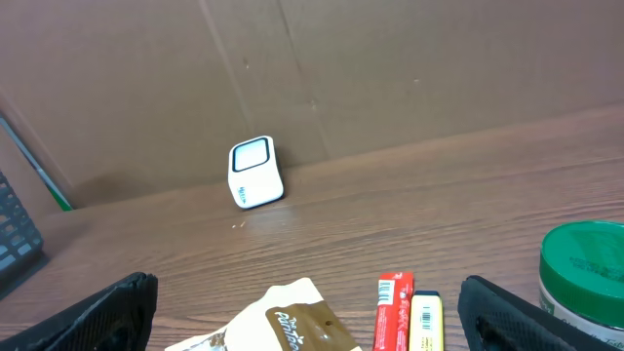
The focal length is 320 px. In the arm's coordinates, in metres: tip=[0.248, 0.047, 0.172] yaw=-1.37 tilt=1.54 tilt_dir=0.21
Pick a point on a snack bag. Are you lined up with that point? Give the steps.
Snack bag: at (293, 327)
Spot straight below the gripper: below the picture
Error right in the picture ≈ -0.067 m
Error up in the picture ≈ 0.124 m
Picture right, in the arm's axes = (cos(yaw), sin(yaw)) = (cos(-1.37), sin(-1.37)) = (0.199, -0.980)
Picture up, in the arm's axes = (-sin(yaw), cos(yaw)) = (0.980, 0.199)
Move = error right * picture right + error up * picture up = -0.067 * (0.199, -0.980) + 0.124 * (0.980, 0.199) = (0.108, 0.090) m
New position = tip + move = (0.248, 0.047) + (0.108, 0.090) = (0.356, 0.137) m
Length of the move = sqrt(0.108^2 + 0.090^2) = 0.141 m
Lined up (within 0.02 m)? 0.141 >= 0.02, so no
